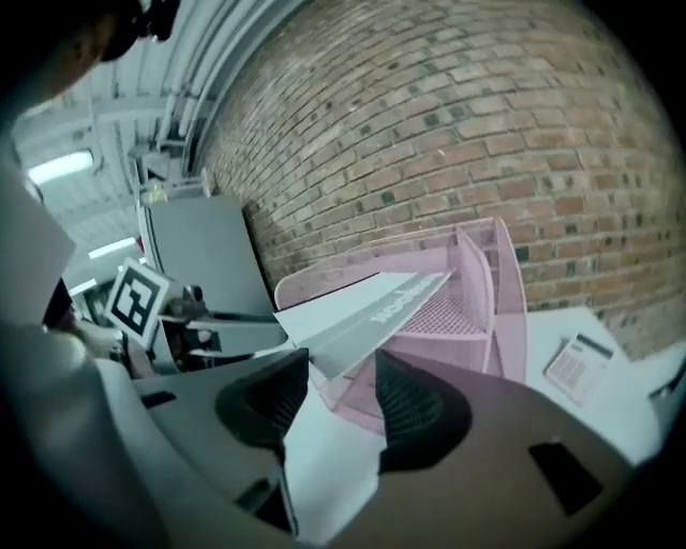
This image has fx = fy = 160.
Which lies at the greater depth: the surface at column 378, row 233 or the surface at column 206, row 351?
The surface at column 378, row 233.
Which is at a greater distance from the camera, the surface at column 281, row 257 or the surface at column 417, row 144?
The surface at column 281, row 257.
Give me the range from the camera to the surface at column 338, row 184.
527 mm.
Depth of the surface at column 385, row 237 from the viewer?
506 mm.
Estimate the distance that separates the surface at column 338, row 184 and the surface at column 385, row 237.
247 mm.
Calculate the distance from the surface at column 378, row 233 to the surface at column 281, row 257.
551 mm.
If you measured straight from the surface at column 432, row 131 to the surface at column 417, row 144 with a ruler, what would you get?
56 mm.
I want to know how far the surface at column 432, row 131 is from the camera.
321 mm.
